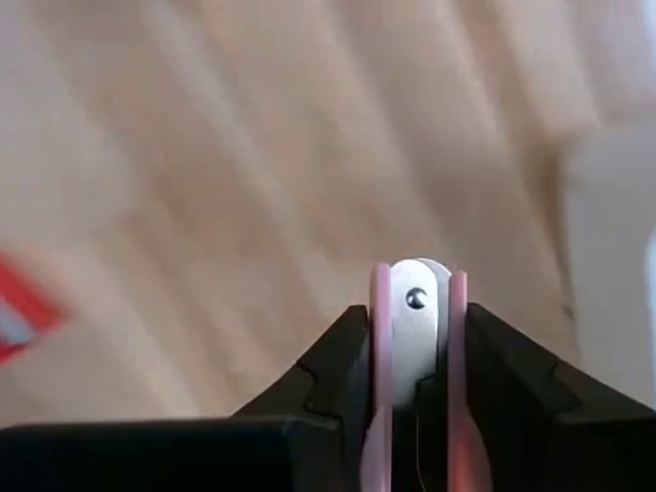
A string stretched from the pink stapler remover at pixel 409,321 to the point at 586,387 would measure four centimetres.
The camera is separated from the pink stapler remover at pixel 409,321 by nine centimetres.
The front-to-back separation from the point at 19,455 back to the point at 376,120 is thirteen centimetres.
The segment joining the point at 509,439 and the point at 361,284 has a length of twelve centimetres.
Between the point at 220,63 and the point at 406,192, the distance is eight centimetres.
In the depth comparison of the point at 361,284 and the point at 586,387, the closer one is the point at 586,387.
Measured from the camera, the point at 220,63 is sixteen centimetres away.
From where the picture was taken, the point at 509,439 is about seven centimetres away.
